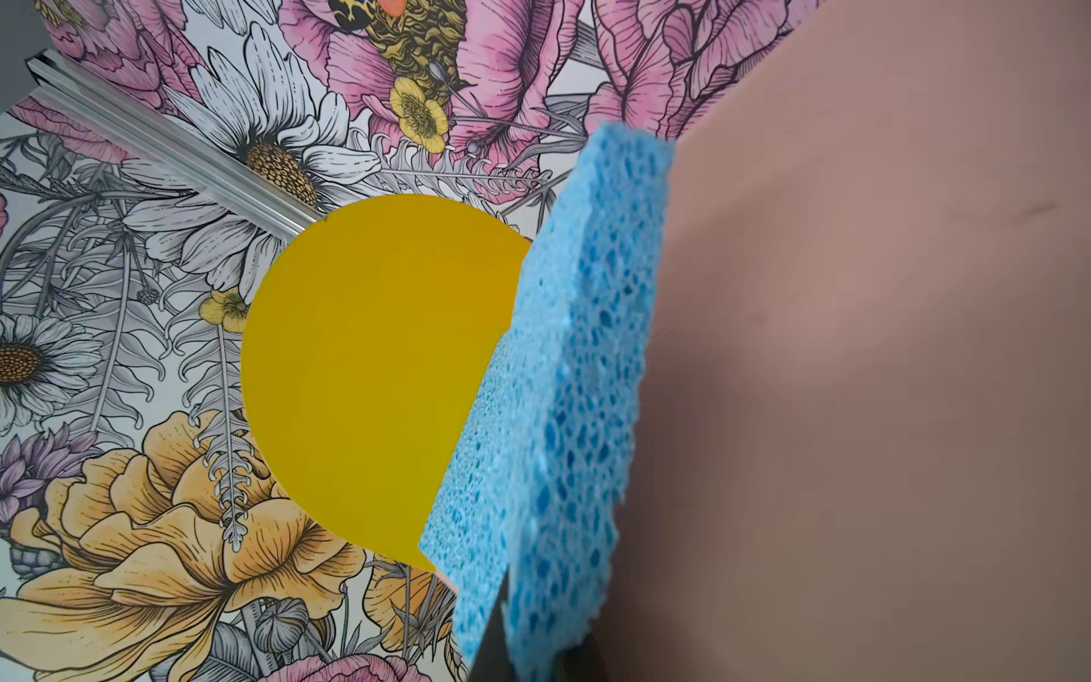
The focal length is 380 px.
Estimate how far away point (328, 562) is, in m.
0.466
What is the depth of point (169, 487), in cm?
41.4
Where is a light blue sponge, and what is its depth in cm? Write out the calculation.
Position in the image: (554, 439)
Edges: (509, 579), (665, 142)
Size in pixels = √((665 - 509)² + (579 - 142)²) = 464 px
Real size ≈ 8.4 cm
Distance from the camera = focal length · real size / size in pixels = 380 · 8.4 / 464 = 6.9 cm
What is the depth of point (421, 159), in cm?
40.6
